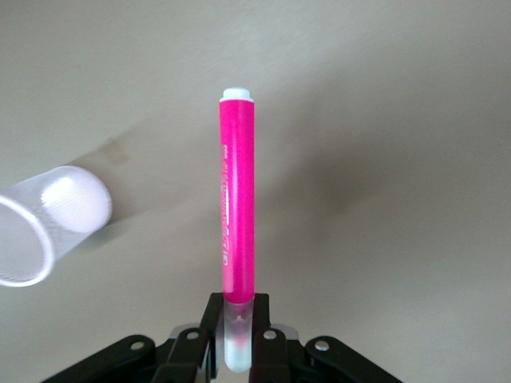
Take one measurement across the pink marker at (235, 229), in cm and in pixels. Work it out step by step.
True size ≈ 1.5 cm
Edges: (222, 229), (254, 229)
Apparent size = 254 - 222 = 32 px
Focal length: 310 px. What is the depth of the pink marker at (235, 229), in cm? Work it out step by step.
Depth = focal length * true size / apparent size = 310 * 1.5 / 32 = 14.5 cm
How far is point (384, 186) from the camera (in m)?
0.31
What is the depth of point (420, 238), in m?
0.32
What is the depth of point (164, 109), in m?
0.30
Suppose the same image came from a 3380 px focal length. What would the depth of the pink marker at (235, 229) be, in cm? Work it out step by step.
Depth = focal length * true size / apparent size = 3380 * 1.5 / 32 = 158.4 cm
